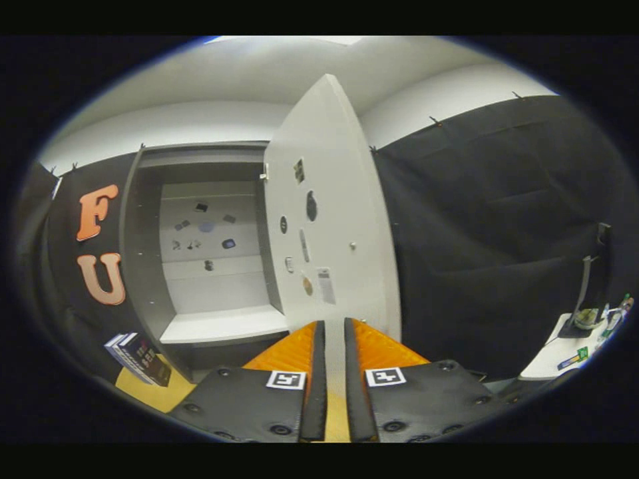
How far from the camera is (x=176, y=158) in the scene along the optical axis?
486 millimetres

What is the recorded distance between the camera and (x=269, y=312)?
0.688 metres

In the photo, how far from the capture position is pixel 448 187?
3.310ft

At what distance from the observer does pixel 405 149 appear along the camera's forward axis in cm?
124.9

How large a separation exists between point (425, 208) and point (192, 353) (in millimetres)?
1408

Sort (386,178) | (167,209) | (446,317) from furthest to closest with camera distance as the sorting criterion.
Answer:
(386,178)
(446,317)
(167,209)

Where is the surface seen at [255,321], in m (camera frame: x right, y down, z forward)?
(-0.194, 0.277, 0.586)

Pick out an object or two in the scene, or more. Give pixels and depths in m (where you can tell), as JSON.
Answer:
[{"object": "door", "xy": [332, 213]}, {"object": "small table", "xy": [554, 363]}, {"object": "cabinet", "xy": [198, 253], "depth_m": 0.698}, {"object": "pale shelf", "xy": [223, 326], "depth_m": 0.540}, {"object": "books", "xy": [138, 358]}]

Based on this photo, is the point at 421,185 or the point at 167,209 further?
the point at 421,185

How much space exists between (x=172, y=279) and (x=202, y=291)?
12.7 cm

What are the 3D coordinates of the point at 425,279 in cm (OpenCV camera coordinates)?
(58.3, 24.7, 108.2)

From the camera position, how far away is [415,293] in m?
1.121

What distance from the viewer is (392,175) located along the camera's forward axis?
1.324 metres

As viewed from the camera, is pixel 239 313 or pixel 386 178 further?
pixel 386 178

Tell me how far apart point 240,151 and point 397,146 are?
1.141 metres

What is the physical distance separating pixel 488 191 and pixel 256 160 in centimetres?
104.9

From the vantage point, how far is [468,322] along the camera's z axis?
2.754 ft

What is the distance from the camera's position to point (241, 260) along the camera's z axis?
772 millimetres
